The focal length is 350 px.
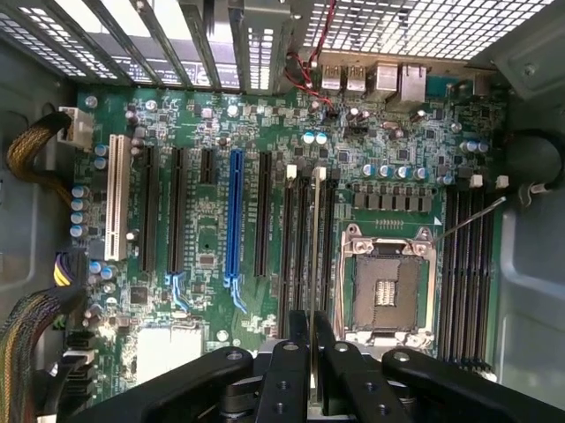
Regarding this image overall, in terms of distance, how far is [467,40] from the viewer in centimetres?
19.8

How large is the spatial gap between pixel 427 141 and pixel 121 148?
0.22 metres

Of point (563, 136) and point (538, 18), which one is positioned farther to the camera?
point (563, 136)

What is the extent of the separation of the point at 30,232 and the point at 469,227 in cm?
30.6

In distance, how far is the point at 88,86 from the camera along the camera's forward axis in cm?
24.5

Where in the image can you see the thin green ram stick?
[315,229]

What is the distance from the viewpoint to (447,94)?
263 millimetres

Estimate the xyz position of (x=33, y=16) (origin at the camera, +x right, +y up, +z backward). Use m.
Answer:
(-0.114, 0.091, -0.158)

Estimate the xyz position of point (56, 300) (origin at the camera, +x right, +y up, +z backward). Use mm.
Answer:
(-117, -44, -179)

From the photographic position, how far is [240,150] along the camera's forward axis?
0.24m

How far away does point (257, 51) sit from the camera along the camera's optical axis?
0.603ft

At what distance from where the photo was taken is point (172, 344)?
0.813ft

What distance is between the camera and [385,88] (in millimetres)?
233

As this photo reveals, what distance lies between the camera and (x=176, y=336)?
249mm

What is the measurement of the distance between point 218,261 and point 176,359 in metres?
0.08

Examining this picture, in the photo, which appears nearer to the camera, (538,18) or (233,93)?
(538,18)

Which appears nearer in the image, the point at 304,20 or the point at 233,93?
the point at 304,20

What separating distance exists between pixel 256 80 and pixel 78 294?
168 mm
